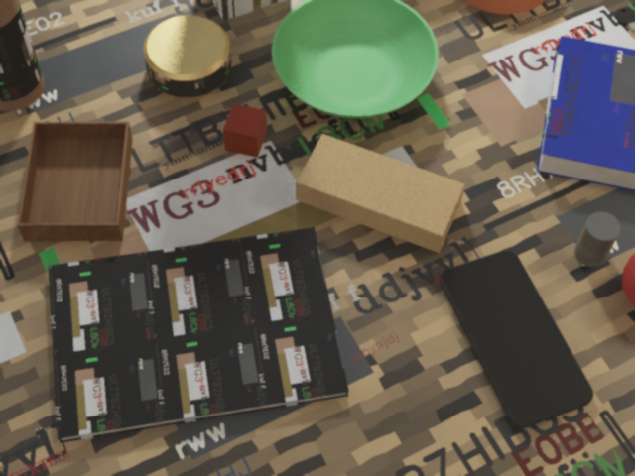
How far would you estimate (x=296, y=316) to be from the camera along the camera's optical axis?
35.19 inches

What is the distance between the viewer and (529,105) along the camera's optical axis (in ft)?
3.387

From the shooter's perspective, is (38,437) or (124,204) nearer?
(38,437)

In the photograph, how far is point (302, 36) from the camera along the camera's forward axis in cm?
105.2

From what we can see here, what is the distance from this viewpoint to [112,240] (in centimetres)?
94.1

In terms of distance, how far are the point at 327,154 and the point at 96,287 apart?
24.1 centimetres

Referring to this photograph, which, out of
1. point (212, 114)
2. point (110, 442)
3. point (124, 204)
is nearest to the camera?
point (110, 442)

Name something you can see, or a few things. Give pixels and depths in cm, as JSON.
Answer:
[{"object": "box", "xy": [380, 192], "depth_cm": 93.9}, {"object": "can", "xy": [188, 57], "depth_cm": 101.2}]

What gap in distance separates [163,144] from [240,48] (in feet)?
0.465

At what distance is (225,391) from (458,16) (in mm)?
485

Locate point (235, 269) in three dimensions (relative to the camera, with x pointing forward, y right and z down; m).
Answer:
(0.918, -0.072, 0.028)

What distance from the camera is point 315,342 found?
0.881 metres

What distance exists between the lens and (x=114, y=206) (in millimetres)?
958

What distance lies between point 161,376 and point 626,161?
0.466m

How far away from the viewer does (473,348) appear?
2.911 ft

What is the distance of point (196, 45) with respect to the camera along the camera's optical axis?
3.348ft

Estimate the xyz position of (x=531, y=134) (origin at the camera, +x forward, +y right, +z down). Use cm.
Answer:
(101.4, 20.8, -10.1)

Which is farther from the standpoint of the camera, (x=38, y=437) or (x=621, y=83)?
(x=621, y=83)
